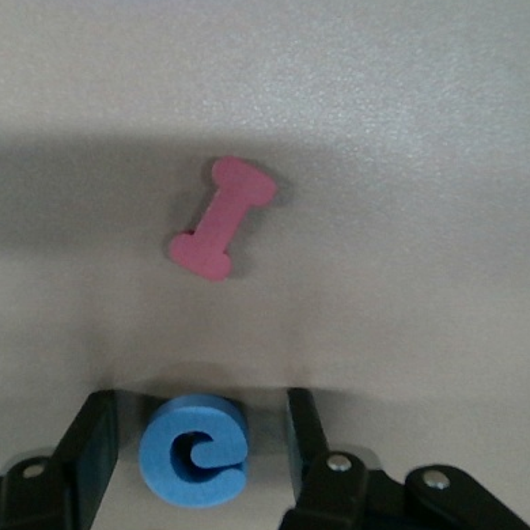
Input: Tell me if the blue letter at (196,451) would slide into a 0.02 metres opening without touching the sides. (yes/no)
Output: no
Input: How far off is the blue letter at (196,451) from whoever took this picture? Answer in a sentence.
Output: Looking through the camera, the blue letter at (196,451) is about 15 centimetres away.
